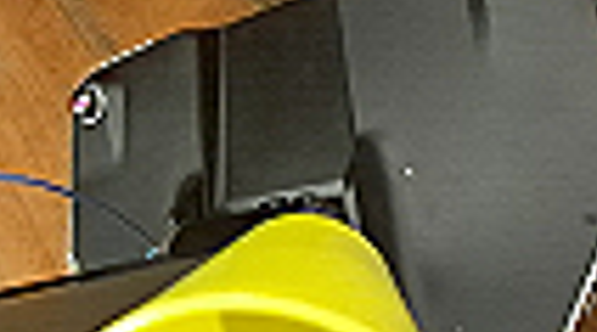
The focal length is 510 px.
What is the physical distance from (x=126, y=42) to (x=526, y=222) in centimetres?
87.0

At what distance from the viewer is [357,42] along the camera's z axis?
1.686 feet

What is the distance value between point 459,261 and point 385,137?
13.2 cm

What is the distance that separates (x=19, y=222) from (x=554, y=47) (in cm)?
117.3

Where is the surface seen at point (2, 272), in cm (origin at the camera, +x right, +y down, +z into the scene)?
(-67.8, 24.6, 122.9)

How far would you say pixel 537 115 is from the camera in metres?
0.426

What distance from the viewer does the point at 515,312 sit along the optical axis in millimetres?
410

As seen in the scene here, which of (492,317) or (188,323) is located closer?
(188,323)

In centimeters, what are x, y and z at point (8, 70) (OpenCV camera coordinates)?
(-67.5, -22.6, 122.7)

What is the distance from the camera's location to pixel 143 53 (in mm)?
669

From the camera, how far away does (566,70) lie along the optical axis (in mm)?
420

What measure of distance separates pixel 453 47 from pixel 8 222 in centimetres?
113.3

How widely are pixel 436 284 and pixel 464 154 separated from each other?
118mm

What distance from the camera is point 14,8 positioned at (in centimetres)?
121.8

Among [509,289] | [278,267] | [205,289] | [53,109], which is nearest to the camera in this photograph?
[205,289]

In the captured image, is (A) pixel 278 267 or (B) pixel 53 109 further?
(B) pixel 53 109

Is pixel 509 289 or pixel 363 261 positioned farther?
pixel 509 289

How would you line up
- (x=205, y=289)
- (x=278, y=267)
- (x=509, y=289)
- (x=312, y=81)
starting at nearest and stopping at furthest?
(x=205, y=289) → (x=278, y=267) → (x=509, y=289) → (x=312, y=81)

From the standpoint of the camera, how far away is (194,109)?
2.032 feet

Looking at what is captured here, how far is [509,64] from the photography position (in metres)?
0.441

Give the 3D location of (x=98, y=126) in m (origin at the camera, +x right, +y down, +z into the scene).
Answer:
(-0.260, -0.052, 0.681)

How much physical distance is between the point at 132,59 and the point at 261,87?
0.625 ft

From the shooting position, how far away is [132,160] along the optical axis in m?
0.653
